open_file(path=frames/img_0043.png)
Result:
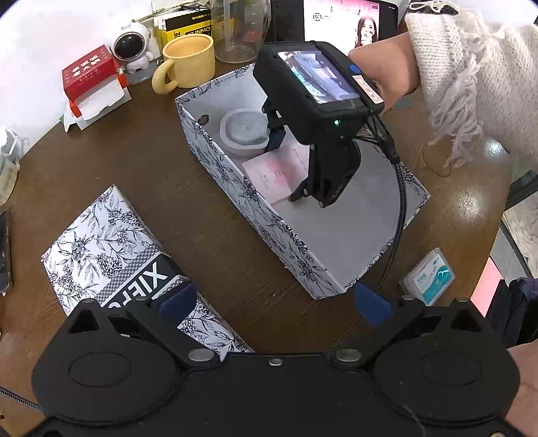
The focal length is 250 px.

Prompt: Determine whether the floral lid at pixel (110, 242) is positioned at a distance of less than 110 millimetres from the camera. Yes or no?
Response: No

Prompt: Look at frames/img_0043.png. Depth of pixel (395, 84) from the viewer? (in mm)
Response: 180 millimetres

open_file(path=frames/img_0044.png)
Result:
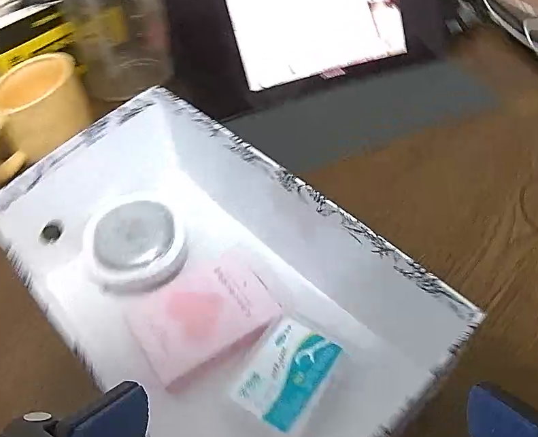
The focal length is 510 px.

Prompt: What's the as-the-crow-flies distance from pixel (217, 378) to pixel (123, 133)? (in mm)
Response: 188 millimetres

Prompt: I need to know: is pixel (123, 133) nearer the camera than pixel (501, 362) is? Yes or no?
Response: No

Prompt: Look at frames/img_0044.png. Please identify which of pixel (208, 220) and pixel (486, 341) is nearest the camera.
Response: Pixel (486, 341)

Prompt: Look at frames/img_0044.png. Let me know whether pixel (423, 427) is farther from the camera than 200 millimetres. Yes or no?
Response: Yes

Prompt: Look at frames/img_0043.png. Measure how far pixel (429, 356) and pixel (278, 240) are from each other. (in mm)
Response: 204 millimetres

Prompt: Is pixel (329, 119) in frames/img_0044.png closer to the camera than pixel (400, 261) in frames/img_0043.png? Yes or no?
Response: No

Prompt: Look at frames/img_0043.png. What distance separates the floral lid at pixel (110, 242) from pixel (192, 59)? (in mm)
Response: 311 millimetres

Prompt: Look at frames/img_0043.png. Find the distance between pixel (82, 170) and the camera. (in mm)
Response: 316 millimetres

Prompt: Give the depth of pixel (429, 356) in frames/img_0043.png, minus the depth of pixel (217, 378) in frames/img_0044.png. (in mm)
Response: -266 millimetres

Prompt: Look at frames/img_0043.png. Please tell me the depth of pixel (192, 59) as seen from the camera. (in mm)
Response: 335 millimetres

